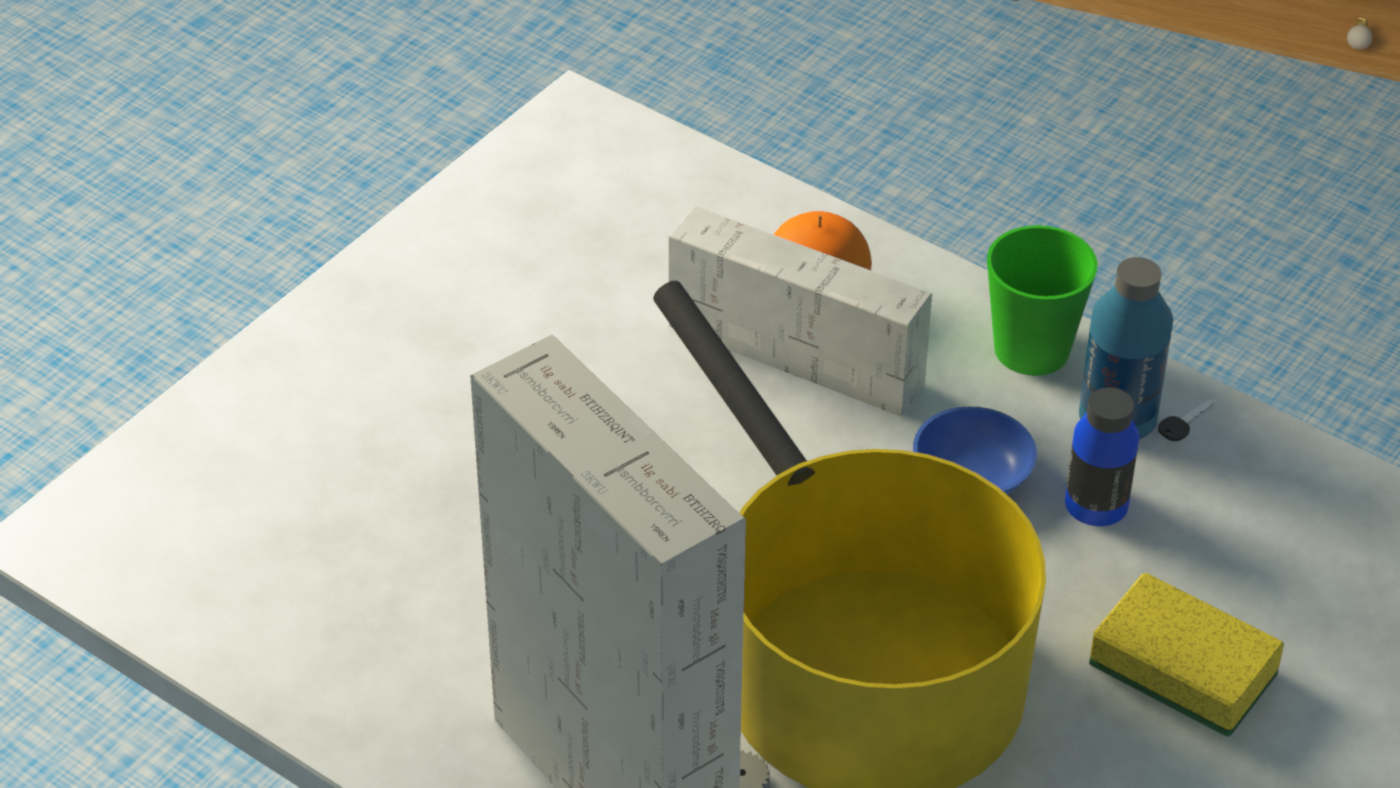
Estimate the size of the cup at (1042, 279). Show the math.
True span: about 10.6 cm
Endpoints: (1042, 225), (1042, 374)
Apparent span = 374 - 225 = 149 px
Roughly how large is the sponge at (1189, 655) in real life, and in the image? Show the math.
True span: about 11.0 cm
Endpoints: (1109, 613), (1262, 693)
Apparent span = sqrt((1262 - 1109)^2 + (693 - 613)^2) = 173 px
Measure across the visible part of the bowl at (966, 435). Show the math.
True span: about 8.0 cm
Endpoints: (929, 418), (1033, 466)
Apparent span = sqrt((1033 - 929)^2 + (466 - 418)^2) = 115 px
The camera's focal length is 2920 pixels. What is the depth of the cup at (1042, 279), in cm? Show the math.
Depth = focal length * true span / apparent span = 2920 * 10.6 / 149 = 207.7 cm
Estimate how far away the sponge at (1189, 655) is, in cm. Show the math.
Depth = focal length * true span / apparent span = 2920 * 11.0 / 173 = 185.7 cm
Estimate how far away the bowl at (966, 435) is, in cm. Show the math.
Depth = focal length * true span / apparent span = 2920 * 8.0 / 115 = 203.1 cm
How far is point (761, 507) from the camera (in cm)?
186.6
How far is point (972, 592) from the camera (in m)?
1.93
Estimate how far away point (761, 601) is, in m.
1.93
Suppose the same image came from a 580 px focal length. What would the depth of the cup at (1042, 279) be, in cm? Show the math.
Depth = focal length * true span / apparent span = 580 * 10.6 / 149 = 41.3 cm
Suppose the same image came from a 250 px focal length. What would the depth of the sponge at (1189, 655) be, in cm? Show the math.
Depth = focal length * true span / apparent span = 250 * 11.0 / 173 = 15.9 cm
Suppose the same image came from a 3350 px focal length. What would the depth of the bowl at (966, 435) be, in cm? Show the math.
Depth = focal length * true span / apparent span = 3350 * 8.0 / 115 = 233.0 cm
